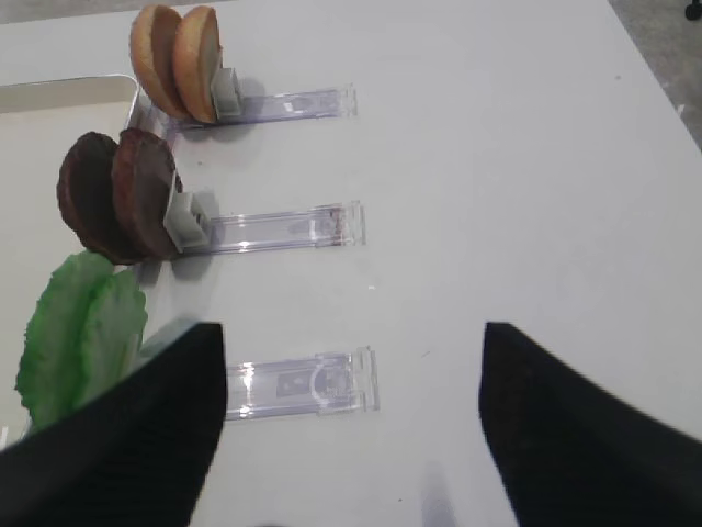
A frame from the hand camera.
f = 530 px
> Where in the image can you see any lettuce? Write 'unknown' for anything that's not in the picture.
82,329
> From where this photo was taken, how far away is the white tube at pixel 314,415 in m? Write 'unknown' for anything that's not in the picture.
unknown
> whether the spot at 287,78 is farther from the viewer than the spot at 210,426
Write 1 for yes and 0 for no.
1
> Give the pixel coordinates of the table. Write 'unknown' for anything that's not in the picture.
494,165
